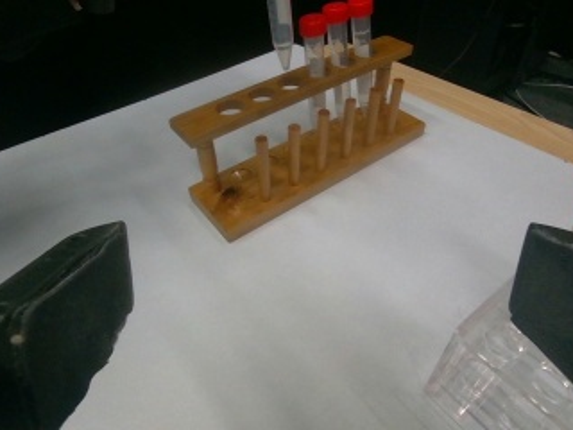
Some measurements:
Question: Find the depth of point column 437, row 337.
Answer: 25.2 cm

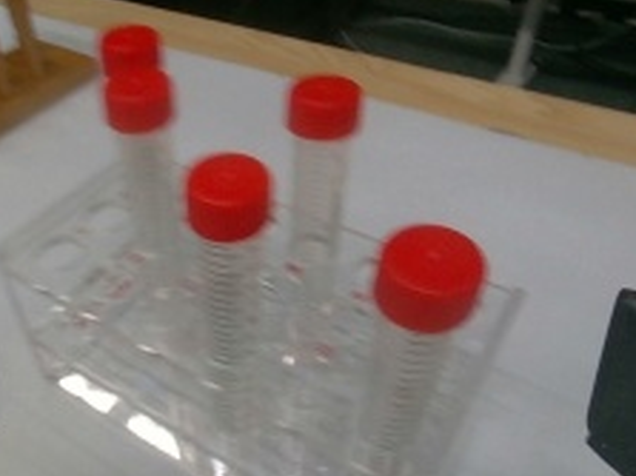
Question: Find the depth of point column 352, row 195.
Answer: 34.6 cm

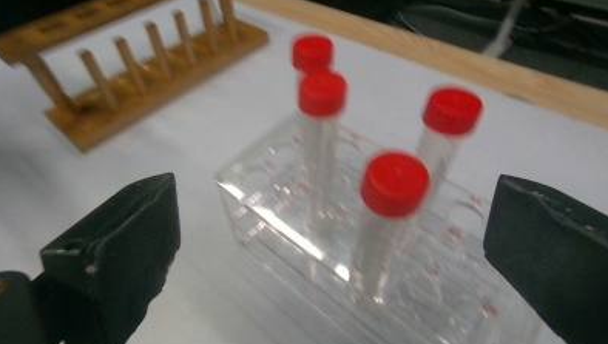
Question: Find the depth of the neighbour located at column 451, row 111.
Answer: 12.7 cm

